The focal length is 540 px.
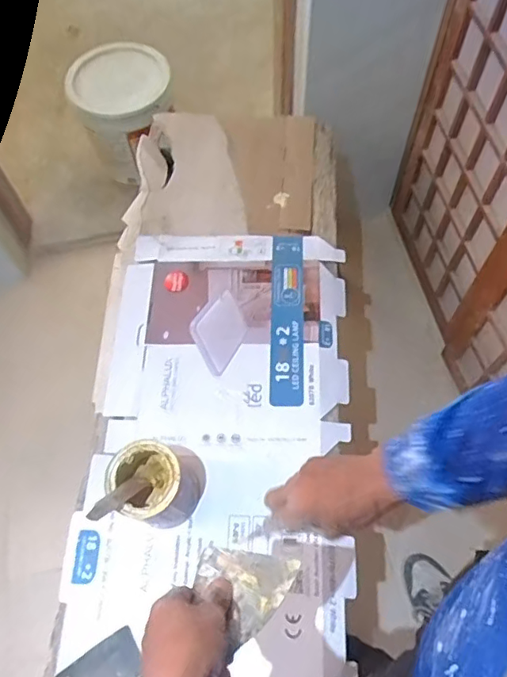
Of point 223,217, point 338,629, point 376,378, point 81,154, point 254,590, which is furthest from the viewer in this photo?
point 81,154

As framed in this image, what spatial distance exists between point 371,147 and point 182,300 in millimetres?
874

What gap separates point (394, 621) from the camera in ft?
4.037

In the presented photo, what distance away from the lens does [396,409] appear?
1.491 meters

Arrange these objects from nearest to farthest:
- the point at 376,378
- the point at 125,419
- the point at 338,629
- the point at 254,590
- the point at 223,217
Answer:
the point at 254,590, the point at 338,629, the point at 125,419, the point at 223,217, the point at 376,378

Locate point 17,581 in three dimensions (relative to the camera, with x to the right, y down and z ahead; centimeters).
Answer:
(-62.2, 64.1, 141.3)

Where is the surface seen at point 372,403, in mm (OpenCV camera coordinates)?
(338, 183, 1517)

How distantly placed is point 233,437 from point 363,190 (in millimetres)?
1073

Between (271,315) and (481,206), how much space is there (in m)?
0.565

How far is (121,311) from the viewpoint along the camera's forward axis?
1056mm

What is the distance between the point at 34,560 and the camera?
4.740 feet

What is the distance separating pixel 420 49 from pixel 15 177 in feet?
4.591

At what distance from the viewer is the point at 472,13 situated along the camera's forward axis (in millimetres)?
1086

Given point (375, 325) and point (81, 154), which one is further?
point (81, 154)

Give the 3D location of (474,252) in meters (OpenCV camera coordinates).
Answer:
(0.523, -0.204, 1.269)

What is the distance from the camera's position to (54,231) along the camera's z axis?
1881mm

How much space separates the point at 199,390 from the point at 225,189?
467 millimetres

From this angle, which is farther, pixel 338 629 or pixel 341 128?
pixel 341 128

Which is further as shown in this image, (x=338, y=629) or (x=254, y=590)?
(x=338, y=629)

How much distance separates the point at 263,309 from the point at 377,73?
2.591 ft

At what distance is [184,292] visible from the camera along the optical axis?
105.7cm

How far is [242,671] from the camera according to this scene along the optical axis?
2.521 ft

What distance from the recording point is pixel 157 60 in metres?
1.590
